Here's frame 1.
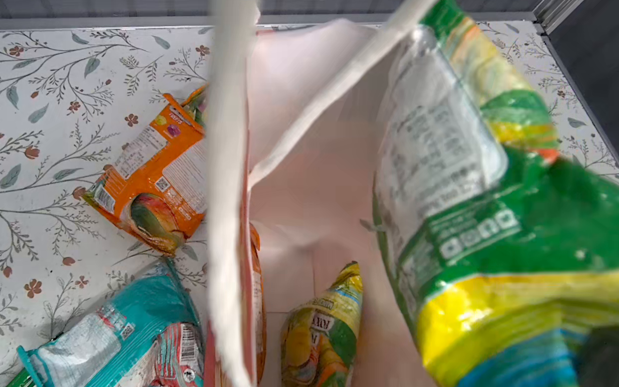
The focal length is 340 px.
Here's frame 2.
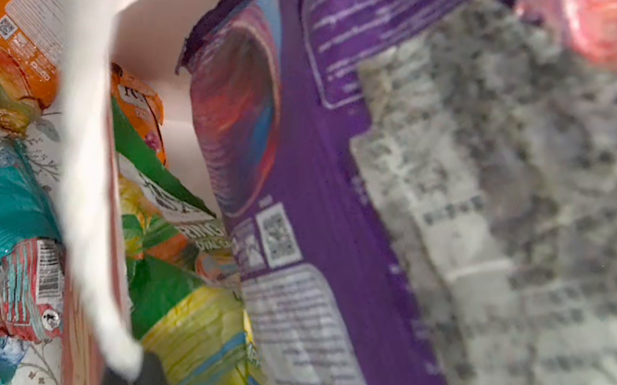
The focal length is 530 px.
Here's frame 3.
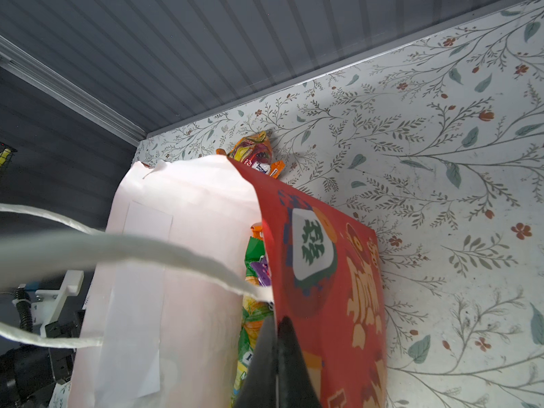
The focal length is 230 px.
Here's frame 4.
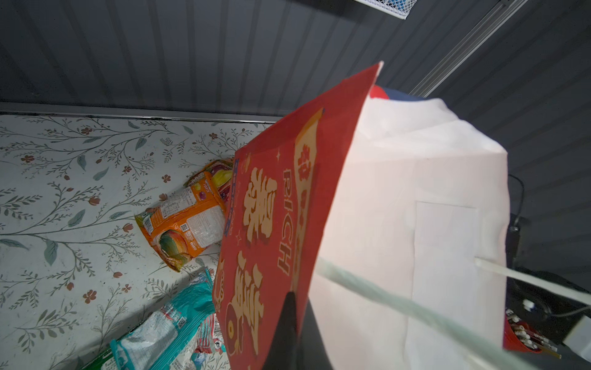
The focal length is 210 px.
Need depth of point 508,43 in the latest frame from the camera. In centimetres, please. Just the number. 51.9
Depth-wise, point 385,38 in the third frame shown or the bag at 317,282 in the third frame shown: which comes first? bag at 317,282 in the third frame shown
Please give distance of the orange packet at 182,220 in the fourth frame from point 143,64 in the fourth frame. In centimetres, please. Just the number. 30.9
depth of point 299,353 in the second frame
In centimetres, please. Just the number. 12.6
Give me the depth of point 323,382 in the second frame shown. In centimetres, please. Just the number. 12.3
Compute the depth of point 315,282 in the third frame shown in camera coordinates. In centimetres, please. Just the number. 11.4
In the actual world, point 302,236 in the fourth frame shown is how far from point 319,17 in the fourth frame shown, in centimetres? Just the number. 48.9
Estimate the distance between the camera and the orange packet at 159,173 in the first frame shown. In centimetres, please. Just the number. 32.9
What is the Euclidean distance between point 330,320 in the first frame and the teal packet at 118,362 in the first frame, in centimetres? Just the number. 18.1
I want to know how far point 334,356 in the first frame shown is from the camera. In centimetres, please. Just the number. 26.5
